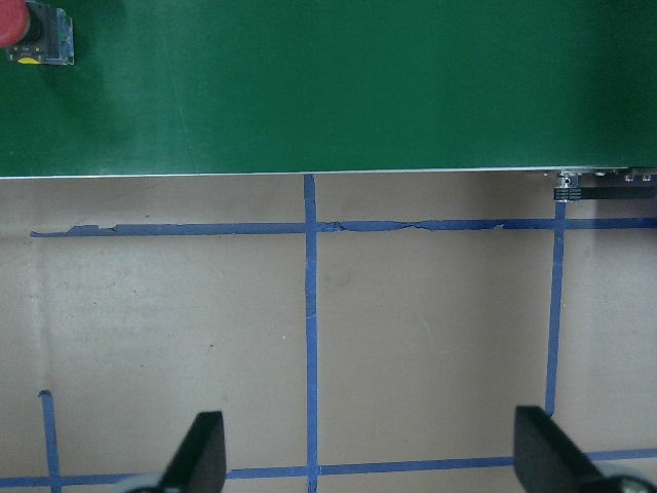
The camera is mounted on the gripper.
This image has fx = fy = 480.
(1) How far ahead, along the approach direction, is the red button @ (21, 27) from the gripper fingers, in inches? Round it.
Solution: 6 in in the pointing direction.
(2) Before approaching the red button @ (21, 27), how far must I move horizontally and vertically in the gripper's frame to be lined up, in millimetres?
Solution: The in-plane displacement from the gripper axis to the red button @ (21, 27) amounts to 207 mm to the left and 179 mm up.
